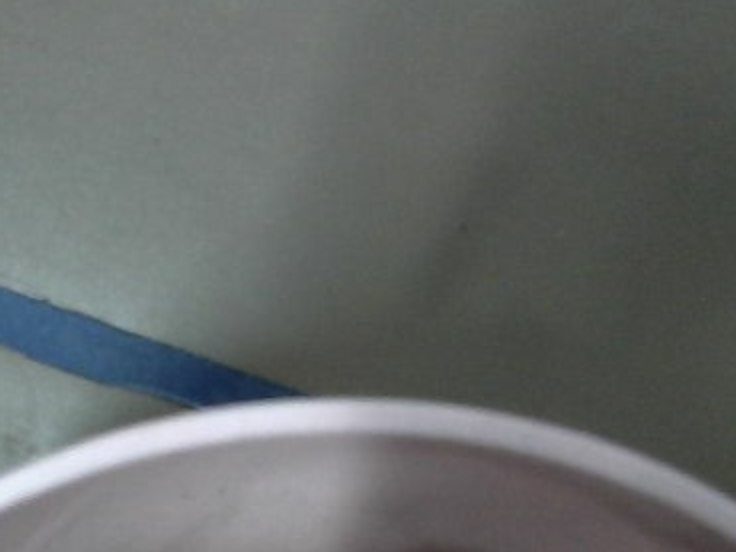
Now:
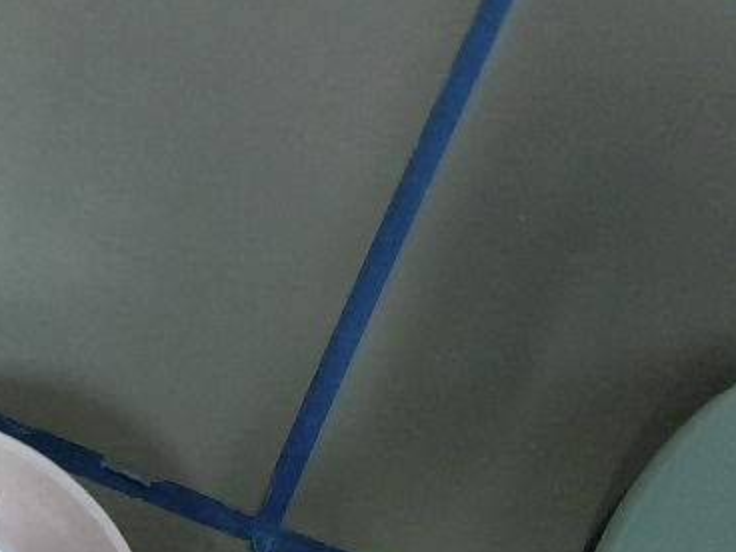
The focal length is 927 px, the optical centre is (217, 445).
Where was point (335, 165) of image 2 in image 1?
out of view
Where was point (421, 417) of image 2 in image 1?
out of view
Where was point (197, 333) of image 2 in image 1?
out of view
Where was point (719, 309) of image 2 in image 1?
out of view
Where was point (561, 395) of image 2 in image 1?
out of view
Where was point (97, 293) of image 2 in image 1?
[577, 159]
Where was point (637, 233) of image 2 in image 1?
out of view
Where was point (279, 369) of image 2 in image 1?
out of view
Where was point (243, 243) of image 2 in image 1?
out of view
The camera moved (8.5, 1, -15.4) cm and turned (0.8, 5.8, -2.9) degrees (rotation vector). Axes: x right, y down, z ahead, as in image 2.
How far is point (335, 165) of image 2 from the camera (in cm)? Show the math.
Match in image 1: out of view, so can't triangulate
Depth by eye ≈ 31.0 cm
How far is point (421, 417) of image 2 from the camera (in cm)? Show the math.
Match in image 1: out of view, so can't triangulate
Depth by eye ≈ 32.6 cm
